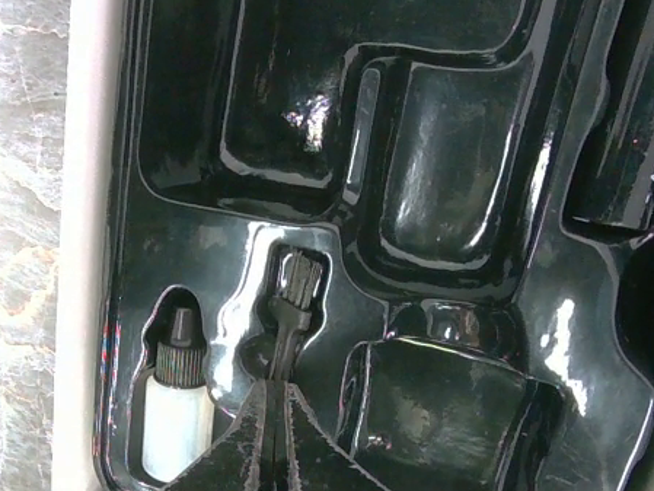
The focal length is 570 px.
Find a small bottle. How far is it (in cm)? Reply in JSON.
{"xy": [178, 405], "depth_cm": 16.4}
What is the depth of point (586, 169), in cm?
12.4
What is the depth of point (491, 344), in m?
0.14
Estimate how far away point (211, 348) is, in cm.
15.6
